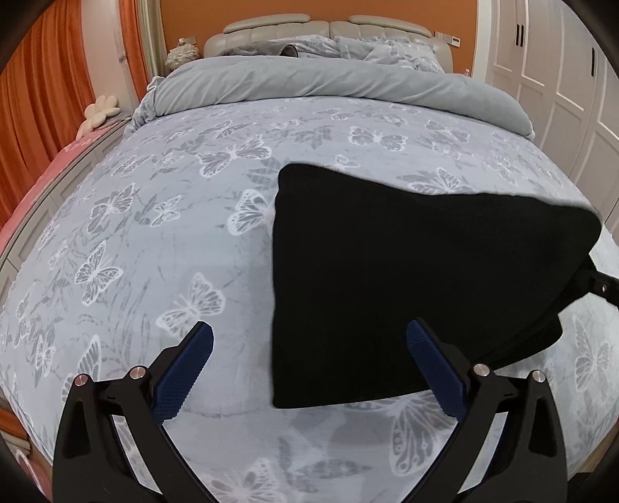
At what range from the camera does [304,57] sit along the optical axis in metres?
0.959

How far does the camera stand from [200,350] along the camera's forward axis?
99mm

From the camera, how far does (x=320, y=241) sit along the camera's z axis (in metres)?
0.215

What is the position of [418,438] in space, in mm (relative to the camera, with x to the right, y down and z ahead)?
(84, 143, 126)

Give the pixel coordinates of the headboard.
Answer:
(325, 25)

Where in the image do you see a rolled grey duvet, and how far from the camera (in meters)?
(341, 83), 0.672 meters

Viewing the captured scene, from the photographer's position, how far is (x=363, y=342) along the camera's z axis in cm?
15.8

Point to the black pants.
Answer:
(406,279)

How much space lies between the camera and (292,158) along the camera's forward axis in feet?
1.270

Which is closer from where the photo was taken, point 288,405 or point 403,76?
point 288,405

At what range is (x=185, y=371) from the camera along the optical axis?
80 mm

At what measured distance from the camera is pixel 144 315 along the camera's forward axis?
202 mm

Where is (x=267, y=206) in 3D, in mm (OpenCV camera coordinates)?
(-53, -59, 304)

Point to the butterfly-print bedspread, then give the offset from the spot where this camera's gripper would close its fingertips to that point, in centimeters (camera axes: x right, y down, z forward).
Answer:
(162,240), offset (-19.1, -4.9, 14.2)

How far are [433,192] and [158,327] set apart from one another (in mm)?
395

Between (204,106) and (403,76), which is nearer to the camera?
(403,76)

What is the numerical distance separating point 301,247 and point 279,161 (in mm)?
228

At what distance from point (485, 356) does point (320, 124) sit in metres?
0.534

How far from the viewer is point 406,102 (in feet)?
2.198

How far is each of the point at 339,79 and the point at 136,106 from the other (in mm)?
1669

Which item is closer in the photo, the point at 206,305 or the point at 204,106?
the point at 206,305
